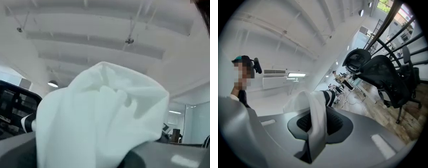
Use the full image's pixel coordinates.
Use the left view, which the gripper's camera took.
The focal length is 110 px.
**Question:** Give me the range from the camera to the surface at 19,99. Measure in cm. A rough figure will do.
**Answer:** 40 centimetres

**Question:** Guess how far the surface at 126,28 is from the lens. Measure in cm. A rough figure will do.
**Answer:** 296 centimetres

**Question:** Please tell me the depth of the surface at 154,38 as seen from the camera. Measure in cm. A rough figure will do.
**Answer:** 322 centimetres

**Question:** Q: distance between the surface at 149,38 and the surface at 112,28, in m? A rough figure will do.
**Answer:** 1.19 metres

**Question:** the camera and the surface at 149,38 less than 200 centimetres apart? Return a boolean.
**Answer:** false

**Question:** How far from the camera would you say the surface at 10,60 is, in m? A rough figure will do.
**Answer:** 3.15 metres

